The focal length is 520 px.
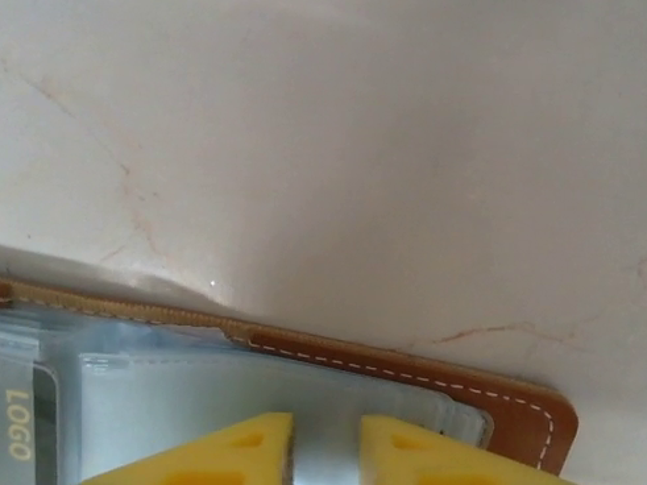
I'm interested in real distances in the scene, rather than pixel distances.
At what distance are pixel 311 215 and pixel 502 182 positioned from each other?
3.1 centimetres

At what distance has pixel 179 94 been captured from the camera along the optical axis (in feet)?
0.268

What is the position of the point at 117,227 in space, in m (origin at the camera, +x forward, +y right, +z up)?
(0.089, -0.036, 0.003)

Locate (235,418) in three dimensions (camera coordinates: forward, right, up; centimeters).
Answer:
(9.0, -1.6, -3.1)

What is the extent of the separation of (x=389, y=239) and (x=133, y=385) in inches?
1.97

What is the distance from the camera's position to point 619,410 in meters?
0.091

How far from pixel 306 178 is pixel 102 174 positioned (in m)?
0.035

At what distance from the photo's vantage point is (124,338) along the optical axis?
88 mm

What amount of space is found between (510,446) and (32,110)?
101 mm

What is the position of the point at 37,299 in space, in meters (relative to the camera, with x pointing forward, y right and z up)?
(0.091, -0.051, -0.010)

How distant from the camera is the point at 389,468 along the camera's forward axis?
70mm

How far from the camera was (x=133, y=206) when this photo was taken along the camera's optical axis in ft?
0.289

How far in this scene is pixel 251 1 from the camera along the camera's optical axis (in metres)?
0.077

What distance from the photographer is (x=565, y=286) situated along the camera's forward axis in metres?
0.085

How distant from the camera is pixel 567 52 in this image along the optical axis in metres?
0.075

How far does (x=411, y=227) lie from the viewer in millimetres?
85

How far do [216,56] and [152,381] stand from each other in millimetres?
54

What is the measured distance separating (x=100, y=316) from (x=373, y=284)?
4.8 cm
